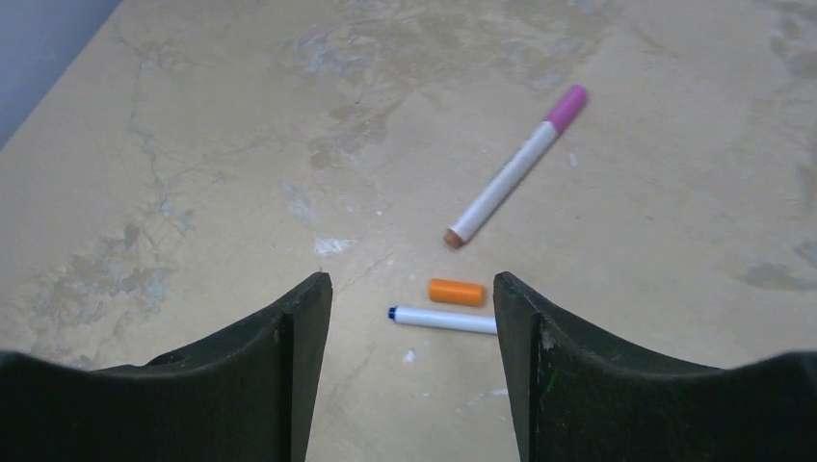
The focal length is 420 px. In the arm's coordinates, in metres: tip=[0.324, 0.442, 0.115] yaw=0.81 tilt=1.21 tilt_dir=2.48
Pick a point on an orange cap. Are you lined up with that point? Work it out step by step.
Orange cap: at (455, 293)
Spot straight below the gripper: (453, 312)
Gap right in the picture ≈ 0.002 m
Gap up in the picture ≈ 0.011 m
Picture right, in the arm's axes = (cos(yaw), sin(yaw)) = (cos(0.81), sin(0.81)) = (0.689, 0.724)
Picture up, in the arm's axes = (-sin(yaw), cos(yaw)) = (-0.724, 0.689)
Move = gap right × picture right + gap up × picture up = 0.002 × (0.689, 0.724) + 0.011 × (-0.724, 0.689) = (-0.007, 0.009) m
New position = tip + move = (0.324, 0.442) + (-0.007, 0.009) = (0.317, 0.451) m
Distance to move = √((-0.007)² + 0.009²) = 0.011 m
Lined up (within 0.02 m)? 0.011 < 0.02, so yes
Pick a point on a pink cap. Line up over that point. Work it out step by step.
Pink cap: at (571, 103)
Spot straight below the gripper: (453, 312)
Gap right in the picture ≈ 0.076 m
Gap up in the picture ≈ 0.121 m
Picture right, in the arm's axes = (cos(yaw), sin(yaw)) = (cos(0.81), sin(0.81)) = (0.689, 0.724)
Picture up, in the arm's axes = (-sin(yaw), cos(yaw)) = (-0.724, 0.689)
Move = gap right × picture right + gap up × picture up = 0.076 × (0.689, 0.724) + 0.121 × (-0.724, 0.689) = (-0.035, 0.138) m
New position = tip + move = (0.324, 0.442) + (-0.035, 0.138) = (0.289, 0.580) m
Distance to move = √((-0.035)² + 0.138²) = 0.142 m
Lined up before the move (within 0.02 m)? 0.142 ≥ 0.02, so no
